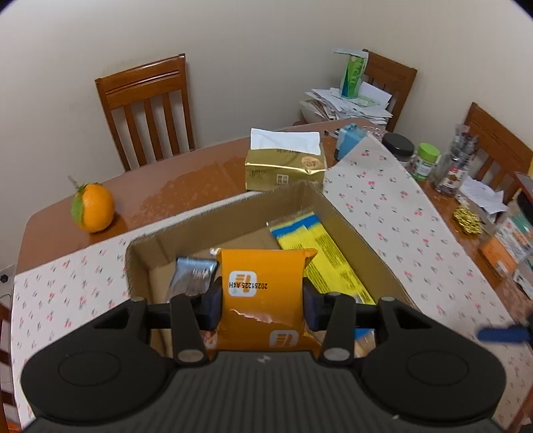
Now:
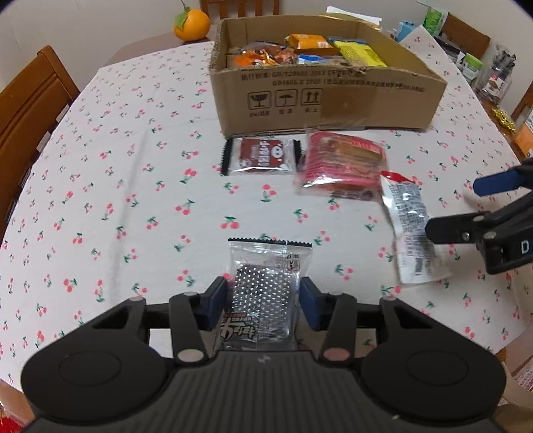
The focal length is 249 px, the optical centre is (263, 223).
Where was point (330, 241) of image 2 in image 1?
out of view
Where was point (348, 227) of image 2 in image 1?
out of view
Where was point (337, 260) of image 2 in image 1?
out of view
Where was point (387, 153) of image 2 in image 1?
hidden
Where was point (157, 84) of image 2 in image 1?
hidden
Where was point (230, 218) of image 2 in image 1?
out of view
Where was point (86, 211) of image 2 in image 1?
out of view
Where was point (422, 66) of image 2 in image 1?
[401, 295]
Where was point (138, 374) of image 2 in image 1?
on the gripper
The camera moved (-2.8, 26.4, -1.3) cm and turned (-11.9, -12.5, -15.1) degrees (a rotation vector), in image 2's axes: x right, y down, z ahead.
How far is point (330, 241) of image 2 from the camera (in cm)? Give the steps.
Match in image 1: out of view, so can't triangulate
Estimated depth ~ 18.3 cm
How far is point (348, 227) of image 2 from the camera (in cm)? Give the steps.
Match in image 1: out of view, so can't triangulate
Estimated depth ~ 18.8 cm
